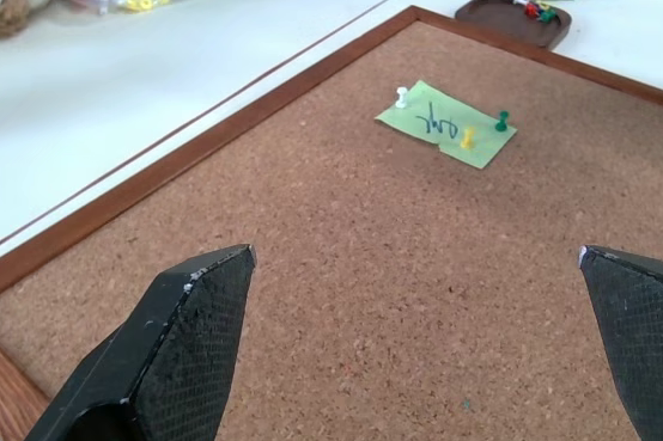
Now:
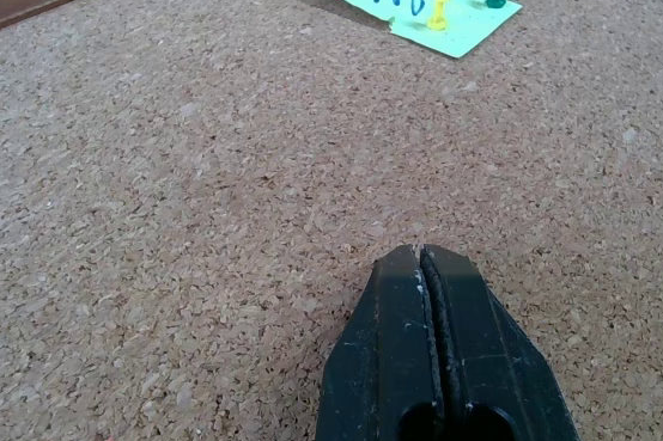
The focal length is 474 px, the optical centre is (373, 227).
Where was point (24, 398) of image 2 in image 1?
[302, 350]
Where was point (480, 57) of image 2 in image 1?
[494, 167]
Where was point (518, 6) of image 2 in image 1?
[515, 130]
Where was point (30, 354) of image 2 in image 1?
[297, 332]
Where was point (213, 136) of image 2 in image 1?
[353, 221]
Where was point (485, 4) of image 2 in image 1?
[494, 128]
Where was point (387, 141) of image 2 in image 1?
[447, 222]
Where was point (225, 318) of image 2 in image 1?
[383, 315]
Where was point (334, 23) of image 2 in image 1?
[405, 145]
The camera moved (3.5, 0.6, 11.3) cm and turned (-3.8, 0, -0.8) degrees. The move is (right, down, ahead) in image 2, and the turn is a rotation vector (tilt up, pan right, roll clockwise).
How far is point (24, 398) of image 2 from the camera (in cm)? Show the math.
Same point in image 1: (302, 350)
Lens distortion: small
With the camera's turn undone = (302, 350) rotated by (3.8, 0, 0.8) degrees = (302, 316)
Parallax in x = 302 - 24 = 278 px
Pixels from centre = 302 - 373 = -71 px
Depth = (focal length * move right - pixels from centre * move ahead) / parallax = (474 * 3.5 - (-71) * 11.3) / 278 = (1659 - (-802.3)) / 278 = 2461.3 / 278 = 8.9 cm
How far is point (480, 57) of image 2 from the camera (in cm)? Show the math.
Same point in image 1: (494, 167)
Lens distortion: small
With the camera's turn undone = (494, 167) rotated by (3.8, 0, 0.8) degrees = (496, 136)
Parallax in y = 136 - 57 = 79 px
Pixels from centre = 136 - 227 = -91 px
Depth = (focal length * move down - pixels from centre * move ahead) / parallax = (474 * 0.6 - (-91) * 11.3) / 79 = (284.4 - (-1028.3)) / 79 = 1312.7 / 79 = 16.6 cm
